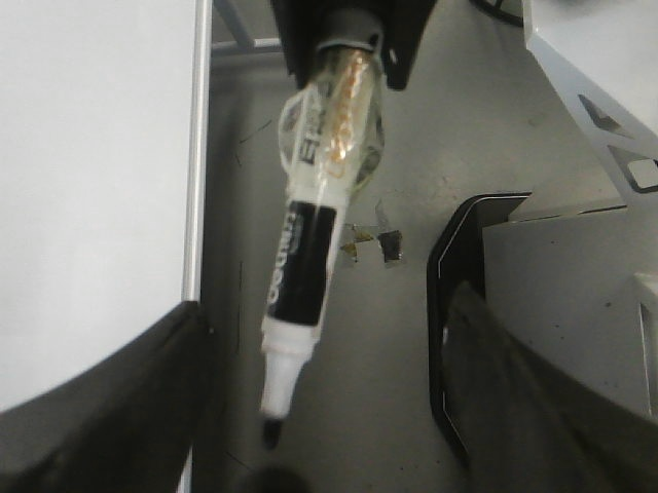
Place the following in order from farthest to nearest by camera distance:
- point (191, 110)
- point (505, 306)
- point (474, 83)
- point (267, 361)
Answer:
1. point (474, 83)
2. point (505, 306)
3. point (191, 110)
4. point (267, 361)

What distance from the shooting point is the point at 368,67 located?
127mm

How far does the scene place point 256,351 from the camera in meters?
1.113

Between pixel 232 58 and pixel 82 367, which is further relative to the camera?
pixel 232 58

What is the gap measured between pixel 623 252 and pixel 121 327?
48.9cm

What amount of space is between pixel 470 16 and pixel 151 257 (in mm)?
1049

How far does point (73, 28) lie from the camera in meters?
0.382

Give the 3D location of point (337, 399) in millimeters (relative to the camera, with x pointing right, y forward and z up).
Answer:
(17, 1071, -372)

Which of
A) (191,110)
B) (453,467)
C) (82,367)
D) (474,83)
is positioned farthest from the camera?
(474,83)

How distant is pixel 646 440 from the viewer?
0.068m

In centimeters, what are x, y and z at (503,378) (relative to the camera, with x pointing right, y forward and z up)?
(3.0, 8.8, -2.7)

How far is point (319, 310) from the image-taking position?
121mm

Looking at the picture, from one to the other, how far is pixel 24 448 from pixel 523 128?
117.6 centimetres

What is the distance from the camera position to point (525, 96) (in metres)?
1.132

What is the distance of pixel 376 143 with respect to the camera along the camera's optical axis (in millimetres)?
140

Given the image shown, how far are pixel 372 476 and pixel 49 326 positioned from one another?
86.0 cm

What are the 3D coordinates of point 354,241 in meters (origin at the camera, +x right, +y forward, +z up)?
(0.054, 1.126, -0.041)

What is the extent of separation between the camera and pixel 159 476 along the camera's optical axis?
90mm

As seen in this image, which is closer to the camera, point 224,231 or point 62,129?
point 62,129

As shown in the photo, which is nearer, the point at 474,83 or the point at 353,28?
the point at 353,28

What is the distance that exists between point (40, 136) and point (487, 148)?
3.123 feet

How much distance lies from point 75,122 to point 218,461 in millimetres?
918

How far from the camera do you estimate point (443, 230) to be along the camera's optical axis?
1.100 m
